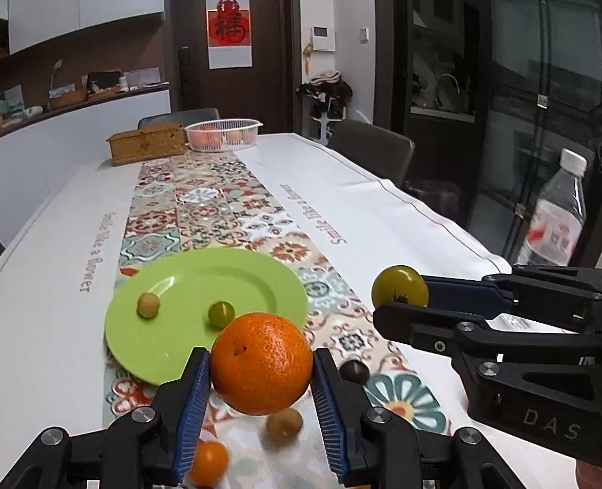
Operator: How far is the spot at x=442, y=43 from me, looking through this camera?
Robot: Approximately 233.7 centimeters.
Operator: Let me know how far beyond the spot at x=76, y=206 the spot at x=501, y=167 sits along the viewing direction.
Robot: The spot at x=501, y=167 is farther by 66.7 centimeters.
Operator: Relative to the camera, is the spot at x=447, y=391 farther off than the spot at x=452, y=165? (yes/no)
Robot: No.
